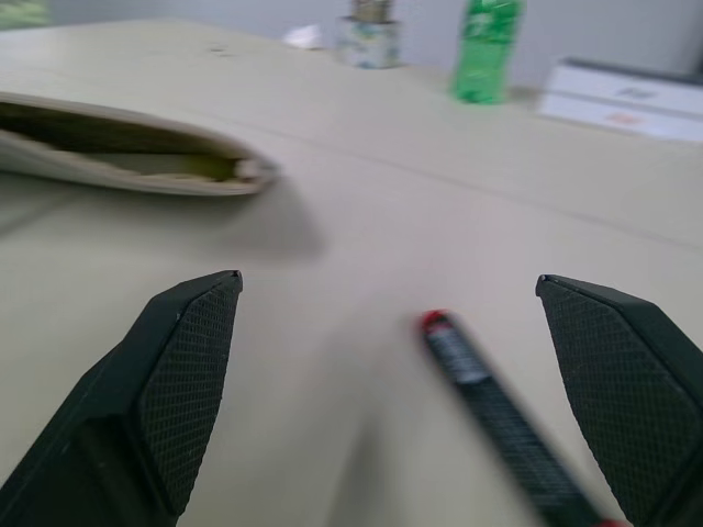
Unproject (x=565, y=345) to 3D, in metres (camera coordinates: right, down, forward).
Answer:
(0.046, 0.017, 0.090)

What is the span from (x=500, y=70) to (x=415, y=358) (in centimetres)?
46.2

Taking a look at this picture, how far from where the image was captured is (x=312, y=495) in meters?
0.126

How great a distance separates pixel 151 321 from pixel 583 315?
0.079m

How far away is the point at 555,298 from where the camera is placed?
0.095 meters

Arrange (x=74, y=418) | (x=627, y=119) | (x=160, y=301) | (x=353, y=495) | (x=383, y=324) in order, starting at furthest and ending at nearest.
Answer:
(x=627, y=119), (x=383, y=324), (x=353, y=495), (x=160, y=301), (x=74, y=418)

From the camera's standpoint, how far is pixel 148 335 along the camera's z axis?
6.7 centimetres

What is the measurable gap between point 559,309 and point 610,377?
0.022 metres

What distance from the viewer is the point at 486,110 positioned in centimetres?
50.2

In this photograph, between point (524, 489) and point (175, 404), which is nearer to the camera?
point (175, 404)

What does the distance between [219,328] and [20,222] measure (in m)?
0.213

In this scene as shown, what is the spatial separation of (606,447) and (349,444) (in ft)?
0.278

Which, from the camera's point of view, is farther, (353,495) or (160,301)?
(353,495)

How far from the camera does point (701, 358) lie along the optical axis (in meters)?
0.062

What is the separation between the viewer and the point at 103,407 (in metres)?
0.056

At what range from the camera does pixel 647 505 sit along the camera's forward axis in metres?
0.063

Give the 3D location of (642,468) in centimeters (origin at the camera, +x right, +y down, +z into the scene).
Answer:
(4.5, 3.1, 6.5)

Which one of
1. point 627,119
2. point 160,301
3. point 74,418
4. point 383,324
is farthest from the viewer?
point 627,119

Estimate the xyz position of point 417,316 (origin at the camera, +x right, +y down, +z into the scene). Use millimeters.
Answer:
(32, 24, 191)

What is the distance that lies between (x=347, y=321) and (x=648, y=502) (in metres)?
0.132

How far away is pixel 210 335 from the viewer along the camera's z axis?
3.19 inches

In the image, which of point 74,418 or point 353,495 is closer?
point 74,418

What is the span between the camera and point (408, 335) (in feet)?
0.596
